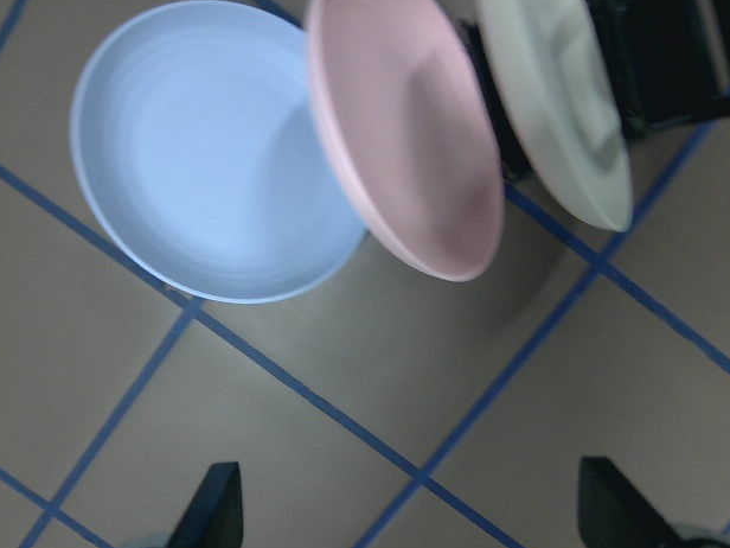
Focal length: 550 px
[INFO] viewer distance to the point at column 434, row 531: 46.2 cm.
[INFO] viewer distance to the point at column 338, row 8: 29.0 cm.
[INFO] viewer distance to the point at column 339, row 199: 40.1 cm.
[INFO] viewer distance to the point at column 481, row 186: 35.5 cm.
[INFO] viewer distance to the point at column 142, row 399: 46.5 cm.
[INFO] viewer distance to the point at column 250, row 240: 41.1 cm.
